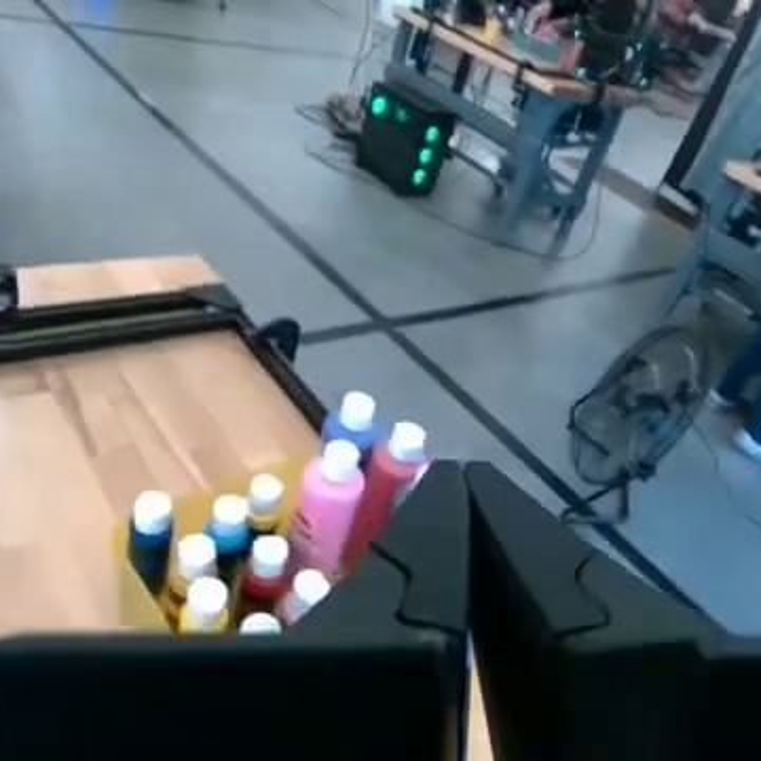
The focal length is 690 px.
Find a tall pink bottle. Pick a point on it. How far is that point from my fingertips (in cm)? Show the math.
Where the fingertips would meet: at (469, 492), depth ≈ 10.9 cm
Tall pink bottle: at (332, 478), depth ≈ 53.7 cm
Forward = object depth - fingertip depth = 53.7 - 10.9 = 42.8 cm
Right of the fingertips ≈ -6.5 cm
Down from the fingertips ≈ 6.2 cm
Distance = √(forward² + right² + down²) = √(42.8² + (-6.5)² + 6.2²) = 43.7 cm
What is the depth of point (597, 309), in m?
3.296
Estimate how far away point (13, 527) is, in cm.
59.1
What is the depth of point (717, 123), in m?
4.738
